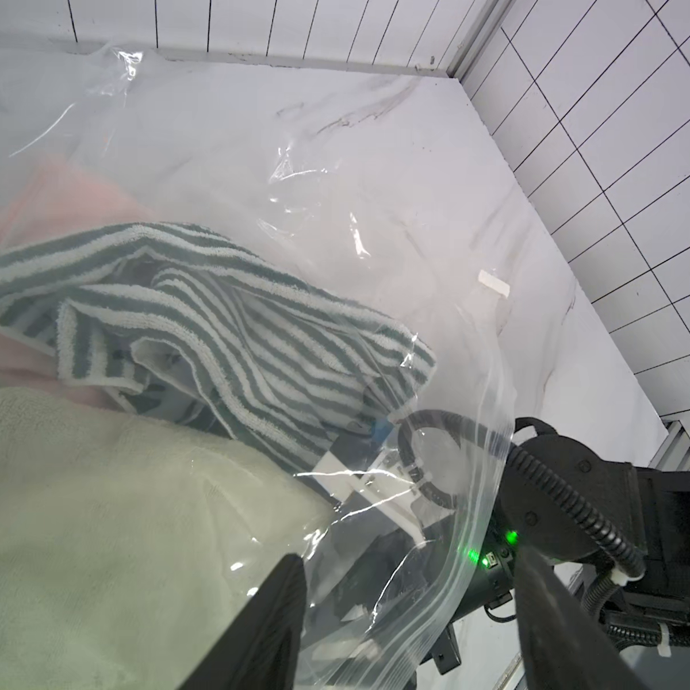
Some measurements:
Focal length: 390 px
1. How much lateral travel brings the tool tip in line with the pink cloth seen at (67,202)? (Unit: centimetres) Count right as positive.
-26.9
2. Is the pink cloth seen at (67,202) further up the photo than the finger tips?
yes
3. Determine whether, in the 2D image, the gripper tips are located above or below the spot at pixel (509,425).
below
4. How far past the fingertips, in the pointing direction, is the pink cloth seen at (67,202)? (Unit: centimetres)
27.5
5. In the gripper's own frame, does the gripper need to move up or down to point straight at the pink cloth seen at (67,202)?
up
